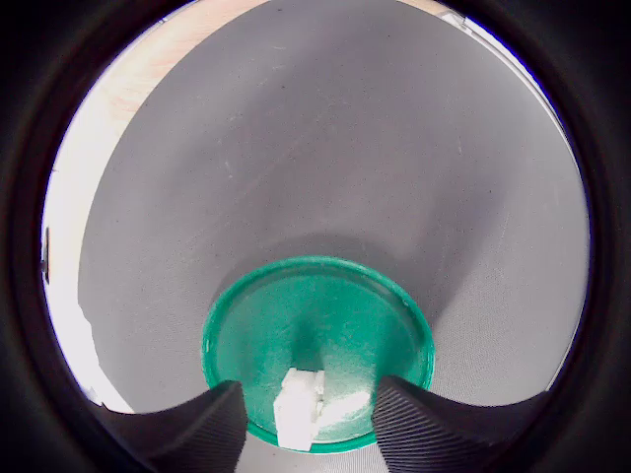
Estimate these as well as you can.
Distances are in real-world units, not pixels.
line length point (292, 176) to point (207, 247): 4 cm
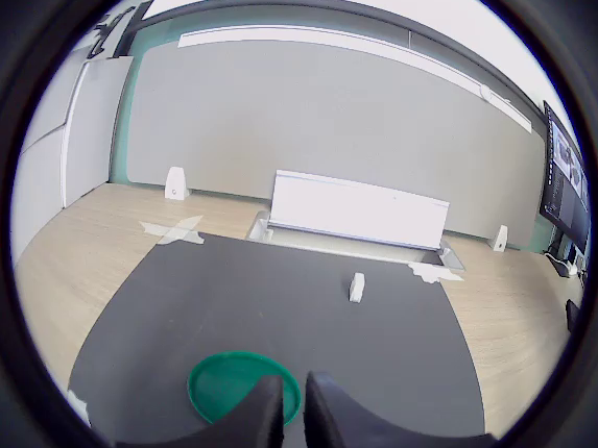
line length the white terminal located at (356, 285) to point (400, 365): 11 cm
